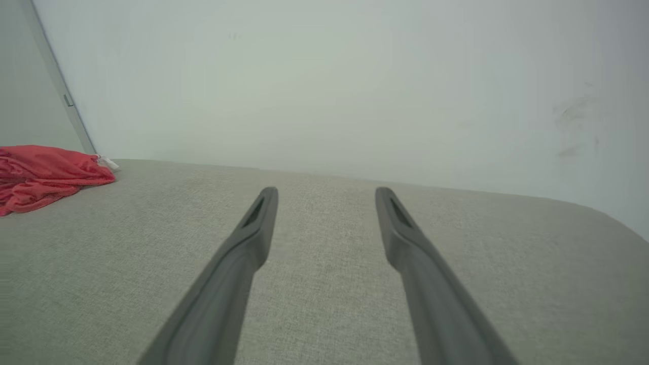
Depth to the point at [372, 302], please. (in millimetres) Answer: 219mm
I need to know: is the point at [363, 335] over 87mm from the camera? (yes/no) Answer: yes
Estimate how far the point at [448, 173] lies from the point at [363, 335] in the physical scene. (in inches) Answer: 19.7in
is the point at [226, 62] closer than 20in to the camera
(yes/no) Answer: no
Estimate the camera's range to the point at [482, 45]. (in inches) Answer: 18.5in
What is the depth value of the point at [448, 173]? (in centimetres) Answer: 59.0cm
